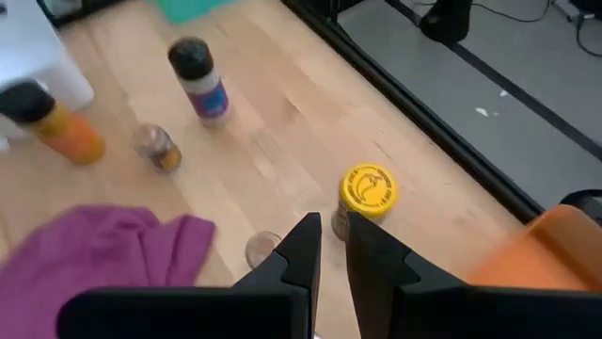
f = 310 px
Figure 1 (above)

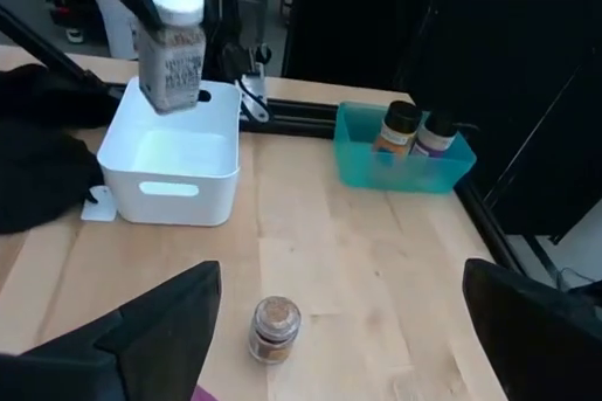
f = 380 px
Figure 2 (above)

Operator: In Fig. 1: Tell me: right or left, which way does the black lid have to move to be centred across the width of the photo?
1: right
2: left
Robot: 1
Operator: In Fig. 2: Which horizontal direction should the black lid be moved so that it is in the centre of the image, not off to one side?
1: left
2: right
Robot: 1
